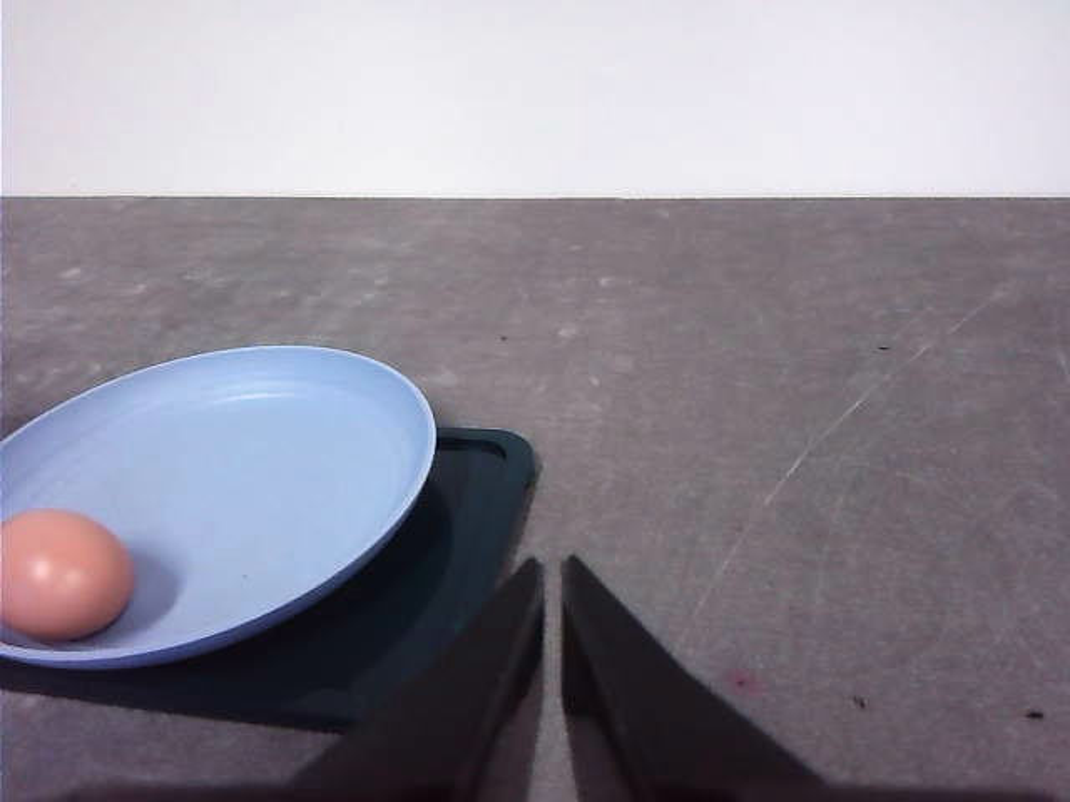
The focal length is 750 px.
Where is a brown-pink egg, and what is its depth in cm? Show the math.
Pixel: (64, 573)
Edge pixels: (67, 512), (67, 640)
Apparent span = 640 - 512 = 128 px
True span ≈ 4.6 cm
Depth = focal length · true span / apparent span = 750 · 4.6 / 128 = 27.0 cm
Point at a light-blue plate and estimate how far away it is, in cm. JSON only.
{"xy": [285, 470], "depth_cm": 35.0}
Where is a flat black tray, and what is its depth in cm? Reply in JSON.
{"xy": [450, 568], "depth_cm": 29.8}
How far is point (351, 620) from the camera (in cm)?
27.7
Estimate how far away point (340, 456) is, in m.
0.353
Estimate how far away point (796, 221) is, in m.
0.629
